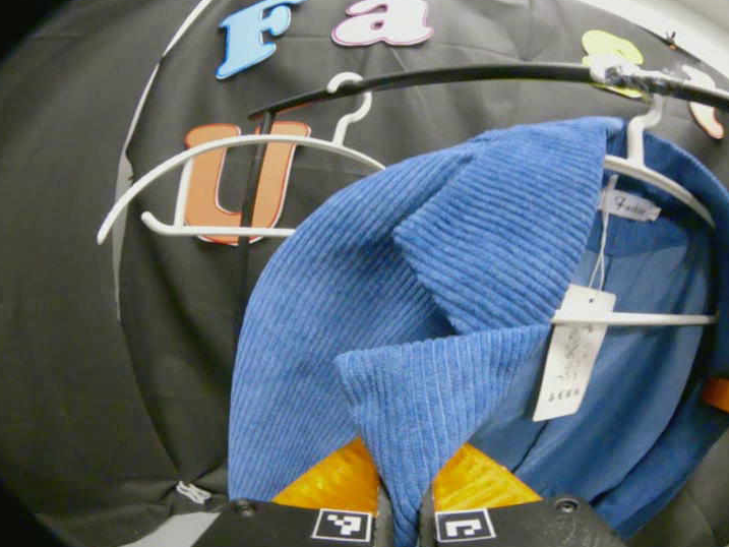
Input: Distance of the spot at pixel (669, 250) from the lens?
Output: about 12.9 centimetres
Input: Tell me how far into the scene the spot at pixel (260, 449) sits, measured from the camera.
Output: about 12.3 centimetres
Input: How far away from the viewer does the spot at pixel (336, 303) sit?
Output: about 12.4 centimetres
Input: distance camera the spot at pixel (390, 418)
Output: about 9.0 centimetres
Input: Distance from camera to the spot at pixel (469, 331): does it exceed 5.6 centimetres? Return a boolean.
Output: true
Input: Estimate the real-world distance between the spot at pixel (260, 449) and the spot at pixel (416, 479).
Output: about 8.0 centimetres
